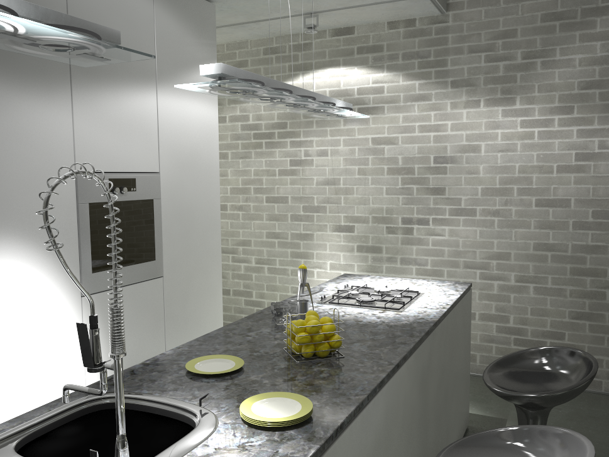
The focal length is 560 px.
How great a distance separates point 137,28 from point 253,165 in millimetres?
2156

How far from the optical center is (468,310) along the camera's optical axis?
3.58 metres

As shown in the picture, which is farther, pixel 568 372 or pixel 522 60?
pixel 522 60

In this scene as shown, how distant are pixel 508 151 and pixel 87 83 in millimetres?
3136

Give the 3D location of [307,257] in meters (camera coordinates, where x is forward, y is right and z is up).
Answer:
(5.30, 0.02, -0.28)

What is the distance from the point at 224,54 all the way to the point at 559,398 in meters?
4.46

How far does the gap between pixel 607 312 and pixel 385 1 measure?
2894 millimetres

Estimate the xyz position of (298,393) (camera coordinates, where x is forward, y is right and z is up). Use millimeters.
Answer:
(1818, -21, -541)

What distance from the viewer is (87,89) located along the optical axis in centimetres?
313

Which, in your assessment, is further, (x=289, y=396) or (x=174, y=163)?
(x=174, y=163)

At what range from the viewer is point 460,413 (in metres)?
3.43

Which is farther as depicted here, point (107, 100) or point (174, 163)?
point (174, 163)

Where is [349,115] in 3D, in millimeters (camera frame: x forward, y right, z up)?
(3290, 266, 663)

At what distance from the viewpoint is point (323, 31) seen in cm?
503

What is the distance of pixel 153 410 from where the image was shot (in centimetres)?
176

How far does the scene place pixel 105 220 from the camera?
10.8 feet

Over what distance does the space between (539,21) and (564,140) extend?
0.93m

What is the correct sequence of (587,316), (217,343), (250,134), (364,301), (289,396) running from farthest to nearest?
1. (250,134)
2. (587,316)
3. (364,301)
4. (217,343)
5. (289,396)

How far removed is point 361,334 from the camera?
2501mm

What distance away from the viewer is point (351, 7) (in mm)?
4360

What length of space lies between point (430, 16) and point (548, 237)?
2.03 m

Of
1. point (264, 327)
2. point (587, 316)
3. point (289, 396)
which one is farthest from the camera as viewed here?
point (587, 316)

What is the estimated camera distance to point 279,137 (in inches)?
209
